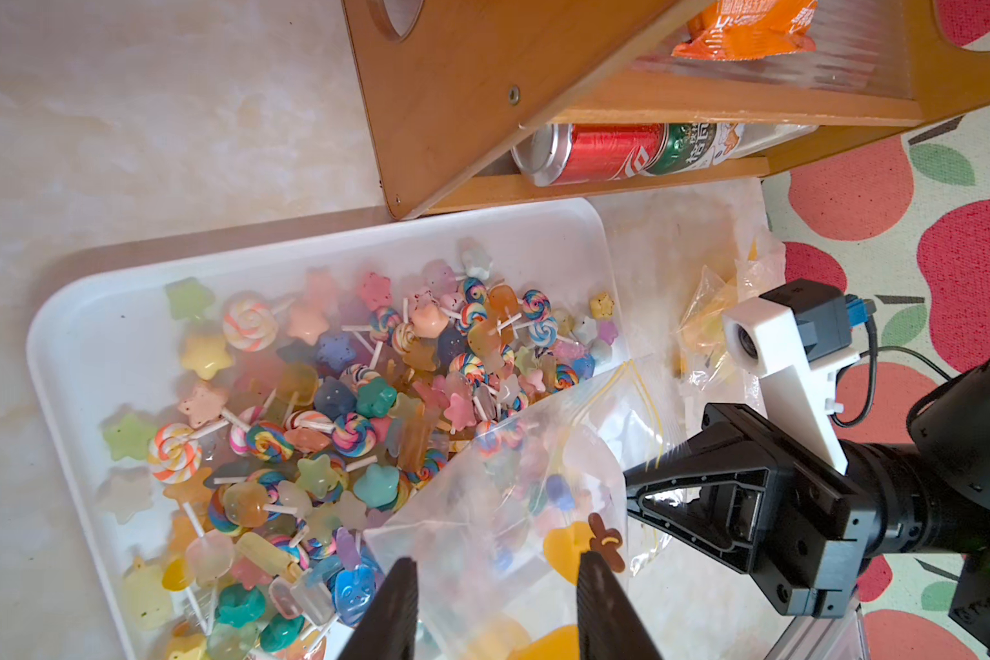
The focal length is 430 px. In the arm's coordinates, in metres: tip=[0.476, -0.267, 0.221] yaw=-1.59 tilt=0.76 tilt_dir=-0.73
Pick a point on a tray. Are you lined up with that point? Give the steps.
Tray: at (104, 333)
Going straight down, the gripper lands at: (333, 455)
Gap right in the picture ≈ -0.103 m
Gap up in the picture ≈ 0.060 m
Picture right, in the arm's axes = (cos(yaw), sin(yaw)) = (cos(-1.59), sin(-1.59)) = (-0.019, -1.000)
Picture up, in the arm's axes = (-sin(yaw), cos(yaw)) = (1.000, -0.019)
Move = gap right × picture right + gap up × picture up = -0.103 × (-0.019, -1.000) + 0.060 × (1.000, -0.019) = (0.062, 0.102) m
New position = tip + move = (0.476, -0.267) + (0.062, 0.102) = (0.538, -0.165) m
Length of the move = √(0.062² + 0.102²) = 0.119 m
Lined up (within 0.02 m)? 0.119 ≥ 0.02, so no
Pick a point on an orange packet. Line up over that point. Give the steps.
Orange packet: at (757, 21)
Going straight down, the gripper lands at: (333, 455)
Gap right in the picture ≈ 0.185 m
Gap up in the picture ≈ 0.214 m
Picture right, in the arm's axes = (cos(yaw), sin(yaw)) = (cos(-1.59), sin(-1.59)) = (-0.019, -1.000)
Picture up, in the arm's axes = (-sin(yaw), cos(yaw)) = (1.000, -0.019)
Move = gap right × picture right + gap up × picture up = 0.185 × (-0.019, -1.000) + 0.214 × (1.000, -0.019) = (0.210, -0.189) m
New position = tip + move = (0.476, -0.267) + (0.210, -0.189) = (0.686, -0.456) m
Length of the move = √(0.210² + (-0.189)²) = 0.283 m
Lined up before the move (within 0.02 m)? 0.283 ≥ 0.02, so no
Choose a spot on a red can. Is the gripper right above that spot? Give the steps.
Red can: at (568, 153)
Going straight down, the gripper lands at: (333, 455)
Gap right in the picture ≈ 0.139 m
Gap up in the picture ≈ 0.176 m
Picture right, in the arm's axes = (cos(yaw), sin(yaw)) = (cos(-1.59), sin(-1.59)) = (-0.019, -1.000)
Picture up, in the arm's axes = (-sin(yaw), cos(yaw)) = (1.000, -0.019)
Move = gap right × picture right + gap up × picture up = 0.139 × (-0.019, -1.000) + 0.176 × (1.000, -0.019) = (0.173, -0.142) m
New position = tip + move = (0.476, -0.267) + (0.173, -0.142) = (0.649, -0.409) m
Length of the move = √(0.173² + (-0.142)²) = 0.224 m
Lined up (within 0.02 m)? 0.224 ≥ 0.02, so no
